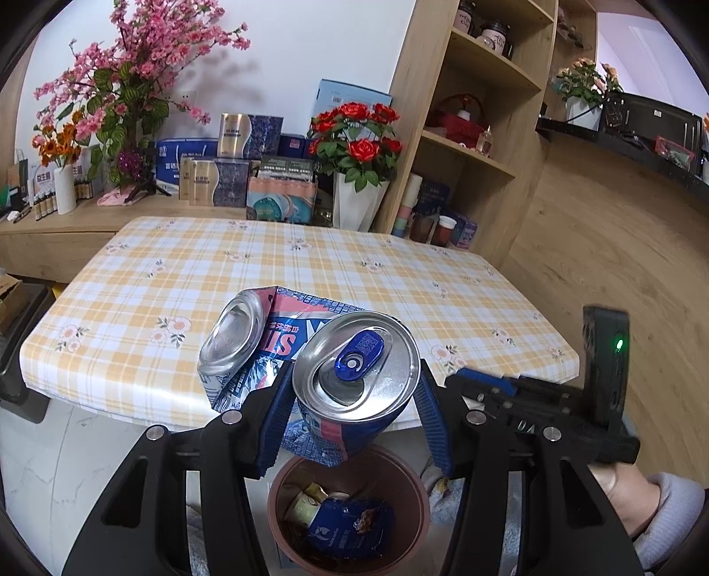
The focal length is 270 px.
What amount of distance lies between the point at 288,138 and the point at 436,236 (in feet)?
2.101

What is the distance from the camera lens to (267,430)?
0.245 ft

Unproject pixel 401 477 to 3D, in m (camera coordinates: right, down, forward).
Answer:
(0.088, 0.330, 0.406)

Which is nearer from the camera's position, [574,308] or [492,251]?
[574,308]

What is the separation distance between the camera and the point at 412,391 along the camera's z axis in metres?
0.102

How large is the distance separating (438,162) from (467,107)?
0.964 feet

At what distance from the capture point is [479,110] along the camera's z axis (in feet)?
2.826

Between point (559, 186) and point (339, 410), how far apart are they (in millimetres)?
1049

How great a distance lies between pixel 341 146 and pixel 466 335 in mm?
565

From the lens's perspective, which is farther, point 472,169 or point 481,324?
point 472,169

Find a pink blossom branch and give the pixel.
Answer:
(113, 92)

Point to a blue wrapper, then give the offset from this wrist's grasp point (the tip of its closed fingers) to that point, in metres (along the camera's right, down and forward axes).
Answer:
(350,527), offset (-0.003, 0.419, 0.256)

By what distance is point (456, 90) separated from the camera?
2.755 feet

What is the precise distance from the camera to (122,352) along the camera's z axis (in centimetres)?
27.0

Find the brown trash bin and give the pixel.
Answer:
(284,527)

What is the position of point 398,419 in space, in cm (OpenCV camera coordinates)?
(6.0, 16.5, 33.1)

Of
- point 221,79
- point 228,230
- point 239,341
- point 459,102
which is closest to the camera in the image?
point 239,341

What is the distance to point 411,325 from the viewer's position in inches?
19.23

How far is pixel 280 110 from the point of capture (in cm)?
84.5

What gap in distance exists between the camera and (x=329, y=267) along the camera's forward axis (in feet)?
1.942
